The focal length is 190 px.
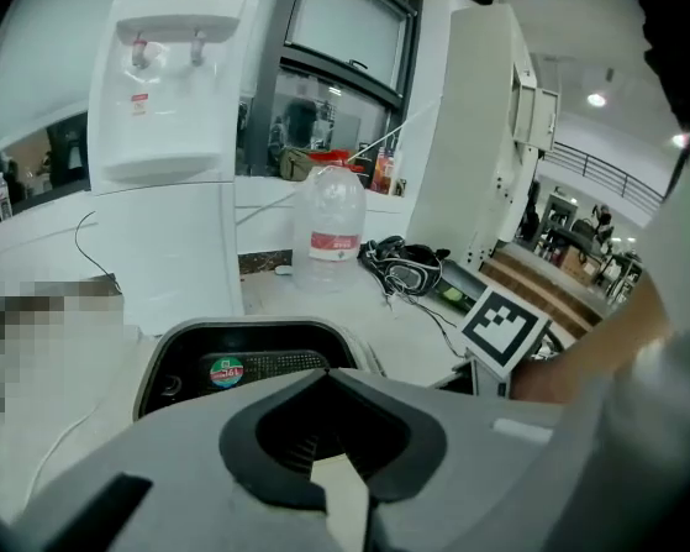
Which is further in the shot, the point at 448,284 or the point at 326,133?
the point at 326,133

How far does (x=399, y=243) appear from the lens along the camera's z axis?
103.9 centimetres

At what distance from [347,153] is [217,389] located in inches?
28.07

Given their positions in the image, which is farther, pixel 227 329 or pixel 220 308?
pixel 220 308

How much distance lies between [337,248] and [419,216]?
32.52 inches

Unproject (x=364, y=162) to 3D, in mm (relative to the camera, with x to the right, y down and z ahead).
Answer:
(113, -601, 901)

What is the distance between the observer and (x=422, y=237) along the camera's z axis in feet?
3.93

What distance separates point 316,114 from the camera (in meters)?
0.94

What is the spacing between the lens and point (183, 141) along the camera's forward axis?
0.23 metres

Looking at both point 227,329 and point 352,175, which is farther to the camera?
point 352,175

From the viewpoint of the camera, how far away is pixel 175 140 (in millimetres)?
218

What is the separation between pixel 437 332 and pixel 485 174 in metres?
0.88

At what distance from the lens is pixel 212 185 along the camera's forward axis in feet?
0.97

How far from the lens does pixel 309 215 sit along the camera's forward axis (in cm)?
57.5

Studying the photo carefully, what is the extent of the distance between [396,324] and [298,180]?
2.443 ft

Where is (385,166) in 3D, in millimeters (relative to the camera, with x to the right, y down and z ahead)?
(252, -656, 1019)

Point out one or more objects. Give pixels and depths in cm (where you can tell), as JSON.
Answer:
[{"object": "water dispenser", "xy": [173, 101]}, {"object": "large bottle", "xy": [332, 220], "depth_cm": 58.0}, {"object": "container", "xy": [245, 361], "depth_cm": 26.5}]

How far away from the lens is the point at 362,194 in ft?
2.01
